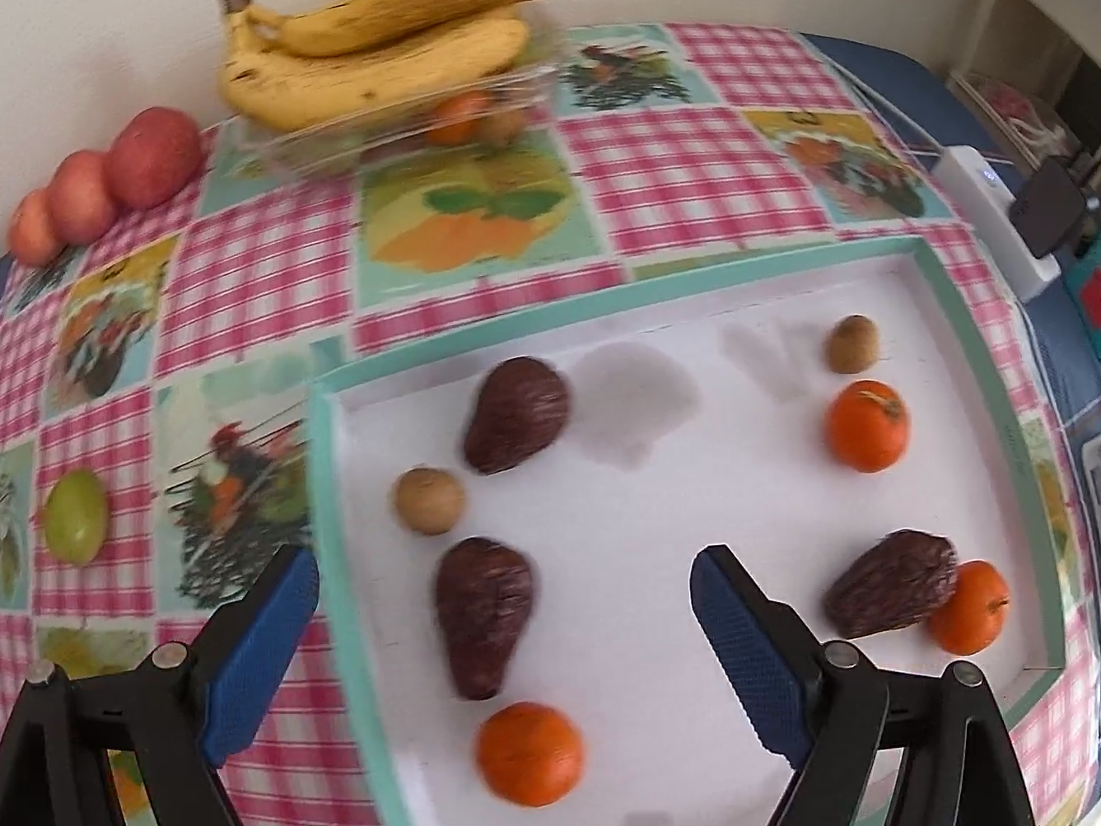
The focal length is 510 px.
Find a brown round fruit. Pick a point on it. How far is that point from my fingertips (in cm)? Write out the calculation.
Where the fingertips would meet: at (505, 552), depth ≈ 12.9 cm
Brown round fruit: at (427, 495), depth ≈ 16.5 cm
Forward = object depth - fingertip depth = 16.5 - 12.9 = 3.6 cm
Right of the fingertips ≈ -2.5 cm
Down from the fingertips ≈ -0.9 cm
Total distance = √(forward² + right² + down²) = √(3.6² + (-2.5)² + (-0.9)²) = 4.5 cm
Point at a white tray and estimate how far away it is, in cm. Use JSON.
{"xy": [610, 517], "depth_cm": 17.7}
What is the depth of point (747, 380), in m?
0.188
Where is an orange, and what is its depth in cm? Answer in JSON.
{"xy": [528, 748], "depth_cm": 12.7}
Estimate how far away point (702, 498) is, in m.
0.175
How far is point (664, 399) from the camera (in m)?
0.190
